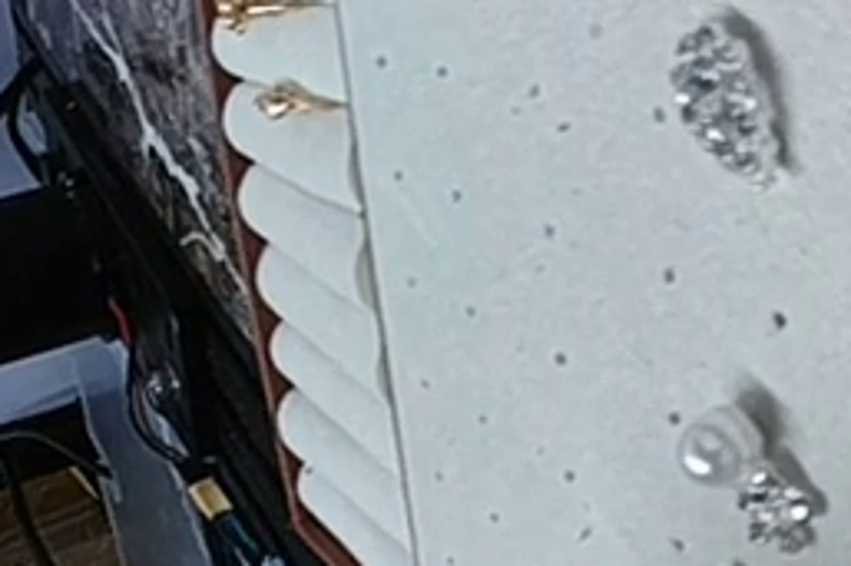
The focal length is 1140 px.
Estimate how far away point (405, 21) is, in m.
0.127
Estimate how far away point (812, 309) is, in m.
0.083
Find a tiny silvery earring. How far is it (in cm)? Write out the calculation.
Position in the image: (723, 441)
Opposite edges: (692, 420), (809, 537)
Apparent size = sqrt((809 - 692)^2 + (537 - 420)^2) = 165 px
Actual size: about 1.4 cm
Distance = focal length * actual size / apparent size = 1140 * 1.4 / 165 = 9.7 cm
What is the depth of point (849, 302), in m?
0.080
